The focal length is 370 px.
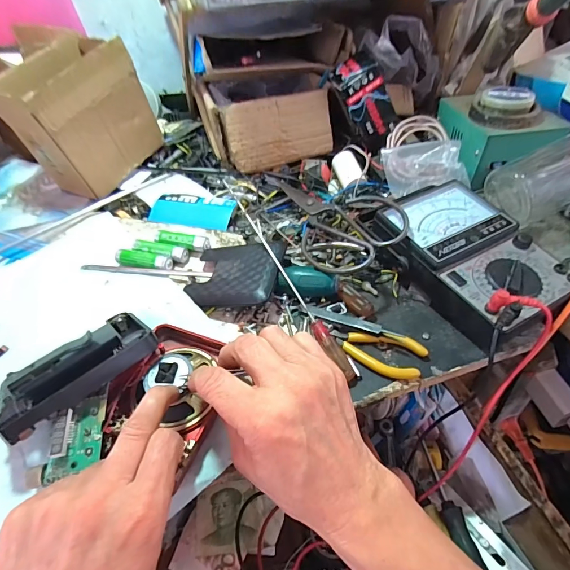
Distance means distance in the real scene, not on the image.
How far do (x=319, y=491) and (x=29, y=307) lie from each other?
348 millimetres

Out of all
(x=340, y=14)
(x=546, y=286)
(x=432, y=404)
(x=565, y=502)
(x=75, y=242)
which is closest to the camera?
(x=546, y=286)

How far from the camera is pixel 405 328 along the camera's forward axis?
34.8 centimetres

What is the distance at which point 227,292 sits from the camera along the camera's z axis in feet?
1.18

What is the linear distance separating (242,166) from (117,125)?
0.17 m

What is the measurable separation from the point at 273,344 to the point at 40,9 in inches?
27.03

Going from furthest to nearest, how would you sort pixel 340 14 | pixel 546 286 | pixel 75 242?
pixel 340 14 → pixel 75 242 → pixel 546 286

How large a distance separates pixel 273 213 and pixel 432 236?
0.641ft

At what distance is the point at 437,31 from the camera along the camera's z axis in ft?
1.80

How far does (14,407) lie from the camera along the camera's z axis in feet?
0.84

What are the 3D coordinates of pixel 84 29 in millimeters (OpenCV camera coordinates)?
(-325, -414, 607)

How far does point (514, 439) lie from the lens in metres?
0.51

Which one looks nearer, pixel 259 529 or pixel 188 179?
pixel 259 529

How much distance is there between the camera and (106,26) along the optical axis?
0.62 m

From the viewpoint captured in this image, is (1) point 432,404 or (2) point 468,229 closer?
(2) point 468,229

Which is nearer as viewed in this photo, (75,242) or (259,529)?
(259,529)

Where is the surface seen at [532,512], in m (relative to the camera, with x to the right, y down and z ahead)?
(0.213, 0.196, 0.323)

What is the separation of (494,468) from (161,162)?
56.8cm

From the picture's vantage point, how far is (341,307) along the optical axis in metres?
0.36

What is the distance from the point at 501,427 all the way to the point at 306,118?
0.51 m

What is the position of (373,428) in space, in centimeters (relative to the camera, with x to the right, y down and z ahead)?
(10.9, 17.5, 45.9)

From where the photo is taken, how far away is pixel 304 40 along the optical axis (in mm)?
675

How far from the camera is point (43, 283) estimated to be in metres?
0.41
